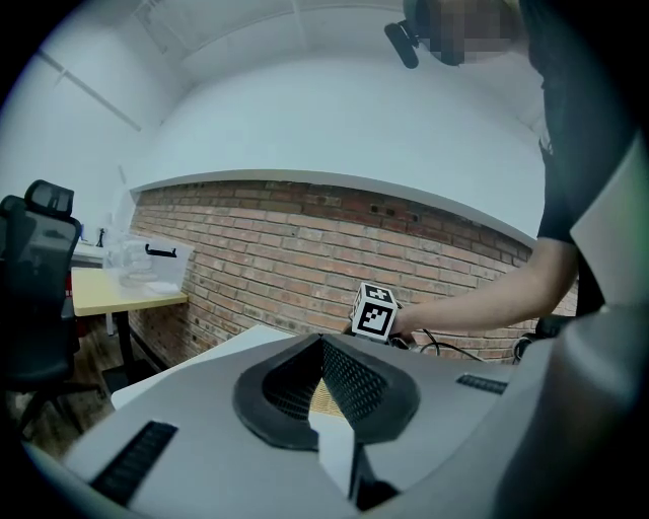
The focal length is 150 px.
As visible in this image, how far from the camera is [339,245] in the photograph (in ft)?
2.171

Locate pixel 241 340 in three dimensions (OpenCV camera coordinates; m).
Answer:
(-0.296, 0.287, 0.477)

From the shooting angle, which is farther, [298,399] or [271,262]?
[271,262]

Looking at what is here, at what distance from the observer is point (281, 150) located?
1.938 ft

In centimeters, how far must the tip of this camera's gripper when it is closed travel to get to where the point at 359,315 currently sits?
15.7

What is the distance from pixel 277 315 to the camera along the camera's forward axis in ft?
2.166

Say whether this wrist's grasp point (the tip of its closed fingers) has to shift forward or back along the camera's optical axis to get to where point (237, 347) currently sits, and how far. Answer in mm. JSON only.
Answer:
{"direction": "forward", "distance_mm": 316}

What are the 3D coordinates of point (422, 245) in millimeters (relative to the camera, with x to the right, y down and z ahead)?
(442, -67, 618)

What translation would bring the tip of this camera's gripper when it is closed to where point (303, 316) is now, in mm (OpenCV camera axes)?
(-97, 194, 537)

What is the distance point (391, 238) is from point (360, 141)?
0.450 meters

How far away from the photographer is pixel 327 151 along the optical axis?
0.563 metres

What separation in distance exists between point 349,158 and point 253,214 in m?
0.532

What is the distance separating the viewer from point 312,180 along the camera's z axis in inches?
25.16

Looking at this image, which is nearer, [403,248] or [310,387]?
[310,387]

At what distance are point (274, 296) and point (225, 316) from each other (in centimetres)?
31.3

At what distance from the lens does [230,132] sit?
0.655 metres

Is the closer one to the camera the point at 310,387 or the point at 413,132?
the point at 310,387

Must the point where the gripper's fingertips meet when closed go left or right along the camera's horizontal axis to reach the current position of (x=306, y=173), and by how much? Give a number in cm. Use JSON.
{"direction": "left", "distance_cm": 8.0}

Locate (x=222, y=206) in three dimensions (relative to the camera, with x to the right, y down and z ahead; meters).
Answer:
(-0.585, -0.315, 0.761)

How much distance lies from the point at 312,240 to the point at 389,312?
0.496 m

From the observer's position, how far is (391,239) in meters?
0.638

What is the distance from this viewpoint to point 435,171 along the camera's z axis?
1.646ft

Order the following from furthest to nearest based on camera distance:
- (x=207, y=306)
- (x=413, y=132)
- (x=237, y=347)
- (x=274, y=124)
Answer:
(x=207, y=306)
(x=274, y=124)
(x=413, y=132)
(x=237, y=347)

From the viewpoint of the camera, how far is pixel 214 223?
2.482 feet

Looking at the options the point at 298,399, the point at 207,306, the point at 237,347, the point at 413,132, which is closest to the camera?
the point at 298,399

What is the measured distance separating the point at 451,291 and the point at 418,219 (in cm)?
37.1

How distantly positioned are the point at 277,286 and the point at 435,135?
105.7 centimetres
